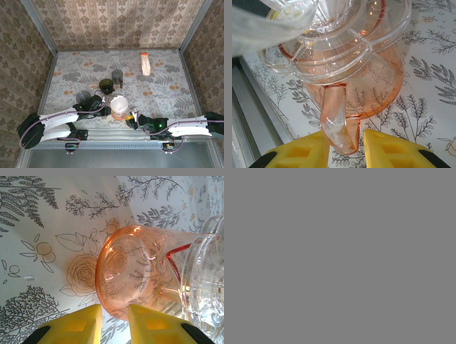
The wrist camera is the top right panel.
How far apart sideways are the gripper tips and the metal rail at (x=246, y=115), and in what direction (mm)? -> 140mm to the left
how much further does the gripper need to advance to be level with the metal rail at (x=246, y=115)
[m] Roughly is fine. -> 0.09m
